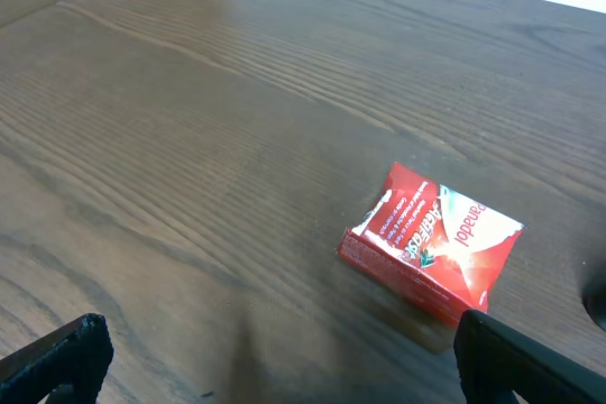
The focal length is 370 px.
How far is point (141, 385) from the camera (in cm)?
18.9
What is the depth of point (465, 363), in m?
0.091
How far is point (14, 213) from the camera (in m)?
0.256
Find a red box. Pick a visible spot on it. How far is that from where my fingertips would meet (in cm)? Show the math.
Where the fingertips would meet: pixel (270, 331), depth ≈ 9.5 cm
Red box: pixel (430, 242), depth ≈ 20.3 cm
Ahead = object depth − fingertip depth = 20.3 − 9.5 = 10.8 cm
Right of the fingertips ≈ 8.8 cm
Down from the fingertips ≈ -1.1 cm
Straight-line distance = √(ahead² + right² + down²) = √(10.8² + 8.8² + (-1.1)²) = 14.0 cm
